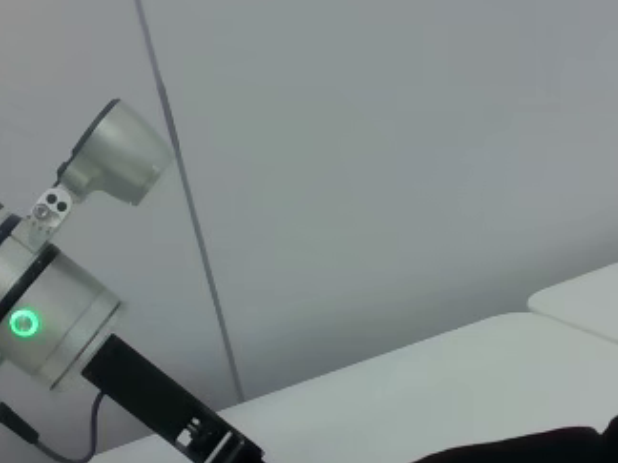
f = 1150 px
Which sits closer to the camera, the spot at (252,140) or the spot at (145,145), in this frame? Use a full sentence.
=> From the camera's viewpoint, the closer of the spot at (252,140) and the spot at (145,145) is the spot at (145,145).
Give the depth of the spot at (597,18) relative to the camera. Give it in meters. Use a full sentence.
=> The camera is separated from the spot at (597,18) by 0.89 m.
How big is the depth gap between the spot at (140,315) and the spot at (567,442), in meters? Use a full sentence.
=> Taking the spot at (567,442) as the reference, the spot at (140,315) is farther away by 0.23 m.
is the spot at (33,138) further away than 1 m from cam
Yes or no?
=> no
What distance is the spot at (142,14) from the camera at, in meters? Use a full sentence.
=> The distance from the camera to the spot at (142,14) is 0.79 m.
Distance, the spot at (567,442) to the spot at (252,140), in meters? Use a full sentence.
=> The actual distance between the spot at (567,442) and the spot at (252,140) is close to 0.34 m.
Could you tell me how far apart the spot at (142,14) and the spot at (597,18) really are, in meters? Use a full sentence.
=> Taking depth into account, the spot at (142,14) and the spot at (597,18) are 0.35 m apart.
